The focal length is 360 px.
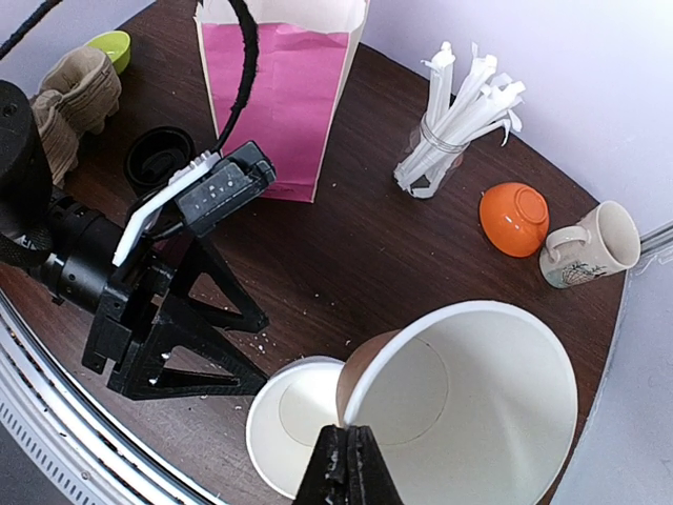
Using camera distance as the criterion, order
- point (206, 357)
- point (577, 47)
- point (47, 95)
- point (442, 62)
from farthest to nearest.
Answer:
point (577, 47) → point (47, 95) → point (442, 62) → point (206, 357)

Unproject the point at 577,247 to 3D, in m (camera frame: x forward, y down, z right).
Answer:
(0.391, -0.002, 0.305)

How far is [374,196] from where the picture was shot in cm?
48.0

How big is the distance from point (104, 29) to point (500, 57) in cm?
80.1

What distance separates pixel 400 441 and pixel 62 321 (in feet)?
1.444

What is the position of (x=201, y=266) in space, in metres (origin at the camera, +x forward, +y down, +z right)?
(0.231, 0.012, -0.096)

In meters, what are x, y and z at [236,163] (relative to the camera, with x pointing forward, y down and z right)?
(0.162, -0.041, -0.050)

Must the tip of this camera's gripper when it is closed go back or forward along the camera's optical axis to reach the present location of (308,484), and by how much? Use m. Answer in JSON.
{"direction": "back", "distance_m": 0.029}

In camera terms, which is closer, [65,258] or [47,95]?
[65,258]

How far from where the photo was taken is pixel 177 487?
12.68 inches

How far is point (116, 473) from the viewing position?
1.023 feet

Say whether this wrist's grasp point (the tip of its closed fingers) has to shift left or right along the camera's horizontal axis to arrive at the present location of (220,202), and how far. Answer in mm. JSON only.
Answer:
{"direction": "left", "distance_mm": 60}

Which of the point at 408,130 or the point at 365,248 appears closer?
the point at 365,248

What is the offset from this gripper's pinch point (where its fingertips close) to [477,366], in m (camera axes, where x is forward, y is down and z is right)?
(0.055, -0.002, 0.060)

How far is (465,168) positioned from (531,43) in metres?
0.229

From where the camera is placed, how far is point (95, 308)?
0.166 meters

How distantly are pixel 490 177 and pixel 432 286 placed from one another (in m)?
0.213

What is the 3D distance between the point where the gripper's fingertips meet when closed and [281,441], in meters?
0.111

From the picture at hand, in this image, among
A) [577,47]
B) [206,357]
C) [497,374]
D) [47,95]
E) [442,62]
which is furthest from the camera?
[577,47]

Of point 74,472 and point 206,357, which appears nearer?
point 206,357

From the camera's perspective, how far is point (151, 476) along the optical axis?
0.321 m

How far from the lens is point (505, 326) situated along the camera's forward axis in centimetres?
11.4

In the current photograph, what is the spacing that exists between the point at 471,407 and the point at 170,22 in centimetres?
77.6

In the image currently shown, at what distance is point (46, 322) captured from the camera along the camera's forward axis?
1.166ft

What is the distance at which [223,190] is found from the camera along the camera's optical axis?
16.3 centimetres

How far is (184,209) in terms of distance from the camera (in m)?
0.164

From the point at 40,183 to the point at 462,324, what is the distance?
19.0cm
